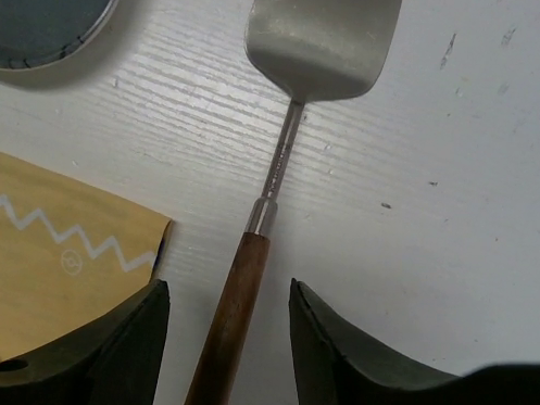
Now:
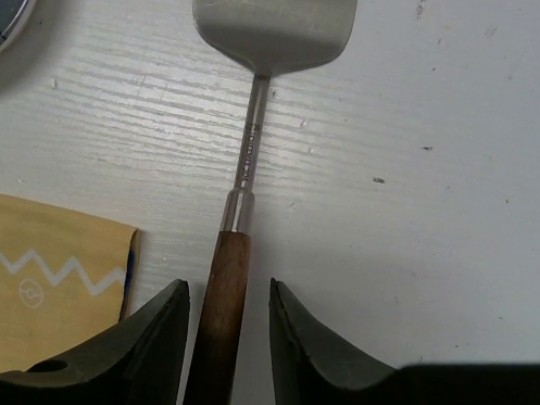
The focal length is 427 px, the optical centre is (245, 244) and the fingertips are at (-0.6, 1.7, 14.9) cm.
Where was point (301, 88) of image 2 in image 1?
[329, 116]
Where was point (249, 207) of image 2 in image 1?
[272, 215]
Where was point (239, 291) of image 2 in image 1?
[254, 286]
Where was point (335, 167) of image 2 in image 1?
[349, 189]
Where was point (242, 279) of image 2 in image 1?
[258, 276]
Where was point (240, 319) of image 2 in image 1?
[250, 309]
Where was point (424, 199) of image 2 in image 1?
[423, 227]
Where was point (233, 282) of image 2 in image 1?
[250, 277]
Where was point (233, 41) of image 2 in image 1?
[276, 67]
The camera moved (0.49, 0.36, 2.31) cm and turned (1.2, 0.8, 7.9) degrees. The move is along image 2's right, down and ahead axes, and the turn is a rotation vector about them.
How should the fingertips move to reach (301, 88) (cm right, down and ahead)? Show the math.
In image 1: (329, 116)
Lens distortion: small
With the camera's turn undone = (329, 116) rotated by (-1.2, -0.8, -7.9) degrees = (305, 116)
Shift in y = 116 − 88 = 28 px
Pixels from centre = 116 − 244 = -128 px
Depth = (focal length × move down − pixels from centre × move ahead) ÷ shift = (427 × 0.36 − (-128) × 2.31) ÷ 28 = (153.72 − (-295.68)) ÷ 28 = 449.4 ÷ 28 = 16.1 cm
Right of the camera = (x − centre x) × depth ÷ focal length = (301 − 245) × 16.1 ÷ 427 = 2.1 cm
Down from the camera = (y − centre y) × depth ÷ focal length = (88 − 244) × 16.1 ÷ 427 = -5.9 cm
Offset = (right, down, depth) − fingertips = (2.1, -5.9, 16.1) − (-0.6, 1.7, 14.9) = (2.7, -7.6, 1.2) cm
Between the fingers? no
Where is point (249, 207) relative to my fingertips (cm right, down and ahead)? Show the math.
In image 1: (272, 215)
Lens distortion: small
With the camera's turn undone = (272, 215) rotated by (-1.2, -0.8, -7.9) degrees = (262, 221)
Shift in y = 221 − 207 = 14 px
Pixels from centre = 221 − 244 = -23 px
Depth = (focal length × move down − pixels from centre × move ahead) ÷ shift = (427 × 0.36 − (-23) × 2.31) ÷ 14 = (153.72 − (-53.13)) ÷ 14 = 206.85 ÷ 14 = 14.8 cm
Right of the camera = (x − centre x) × depth ÷ focal length = (249 − 245) × 14.8 ÷ 427 = 0.1 cm
Down from the camera = (y − centre y) × depth ÷ focal length = (207 − 244) × 14.8 ÷ 427 = -1.3 cm
Offset = (right, down, depth) − fingertips = (0.1, -1.3, 14.8) − (-0.6, 1.7, 14.9) = (0.7, -3.0, -0.1) cm
Between the fingers? no
